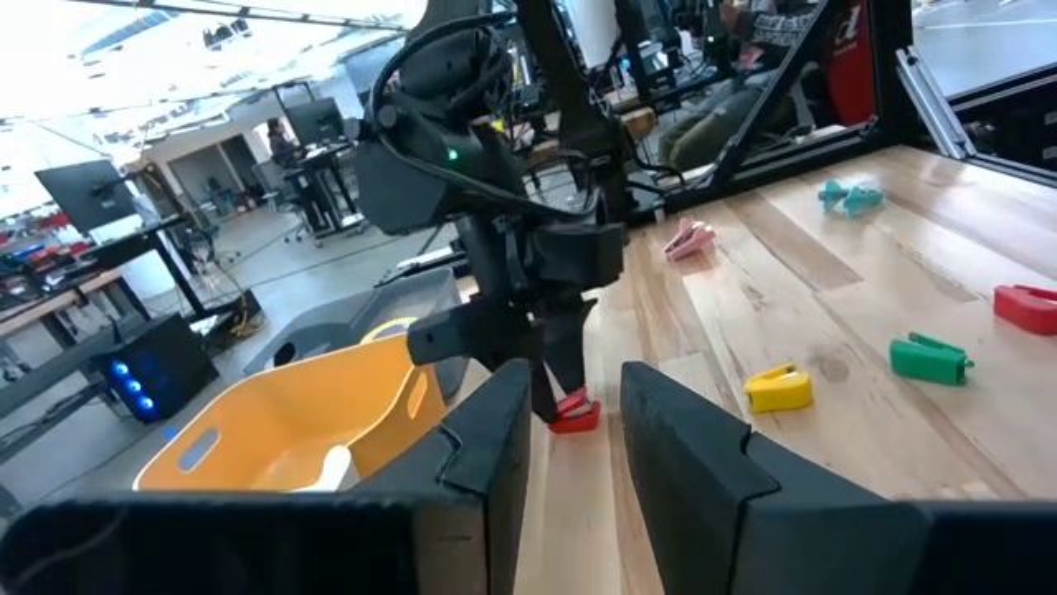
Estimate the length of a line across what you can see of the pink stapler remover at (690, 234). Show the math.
Physical size ≈ 5.1 cm
Endpoints: (666, 245), (711, 226)
Apparent size = sqrt((711 - 666)^2 + (245 - 226)^2) = 49 px
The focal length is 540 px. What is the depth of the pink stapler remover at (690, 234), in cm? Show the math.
Distance from the camera = focal length * physical size / apparent size = 540 * 5.1 / 49 = 56.2 cm
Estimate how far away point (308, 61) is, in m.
4.71
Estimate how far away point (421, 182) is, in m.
0.29
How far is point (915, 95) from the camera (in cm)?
62.8
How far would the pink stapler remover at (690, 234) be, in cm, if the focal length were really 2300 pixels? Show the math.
Distance from the camera = focal length * physical size / apparent size = 2300 * 5.1 / 49 = 239.4 cm
